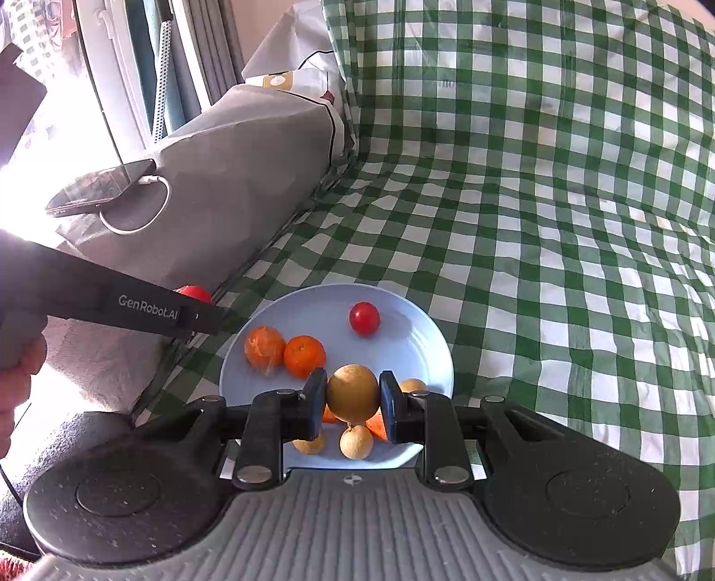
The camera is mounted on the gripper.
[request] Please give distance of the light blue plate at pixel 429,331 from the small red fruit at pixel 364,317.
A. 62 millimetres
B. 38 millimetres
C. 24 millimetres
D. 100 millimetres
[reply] A
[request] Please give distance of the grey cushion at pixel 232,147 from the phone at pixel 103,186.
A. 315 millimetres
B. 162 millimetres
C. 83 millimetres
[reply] B
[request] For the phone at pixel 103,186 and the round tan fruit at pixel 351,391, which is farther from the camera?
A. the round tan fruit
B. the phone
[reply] B
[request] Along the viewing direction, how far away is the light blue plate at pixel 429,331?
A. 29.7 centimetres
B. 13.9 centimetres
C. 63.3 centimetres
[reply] A
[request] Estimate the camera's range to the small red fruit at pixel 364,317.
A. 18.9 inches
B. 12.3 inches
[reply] B
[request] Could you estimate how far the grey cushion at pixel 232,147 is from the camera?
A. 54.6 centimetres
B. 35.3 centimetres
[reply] B
